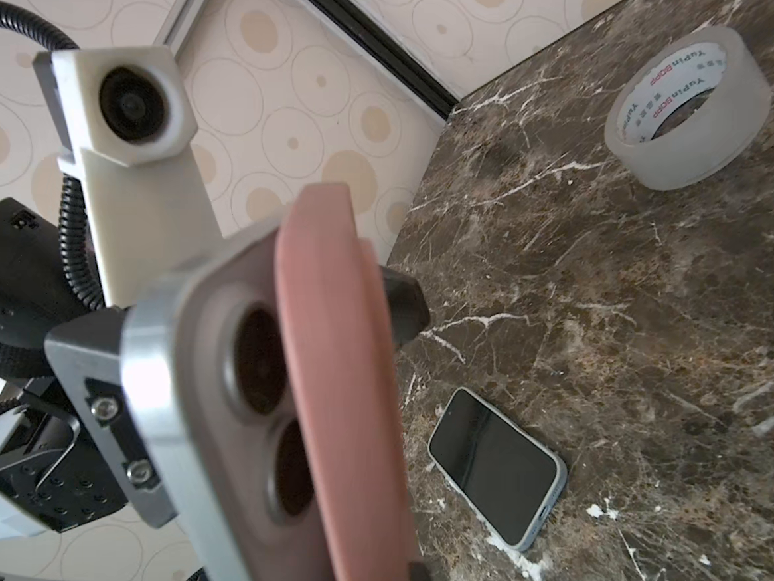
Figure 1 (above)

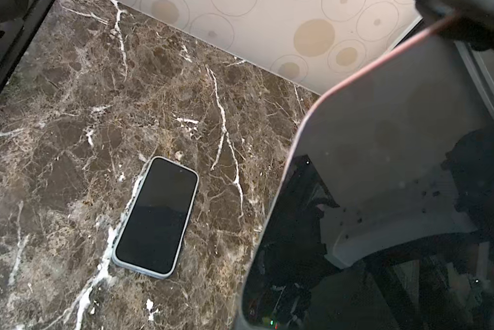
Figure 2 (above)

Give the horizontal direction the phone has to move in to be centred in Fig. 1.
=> left
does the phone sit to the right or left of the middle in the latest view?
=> left
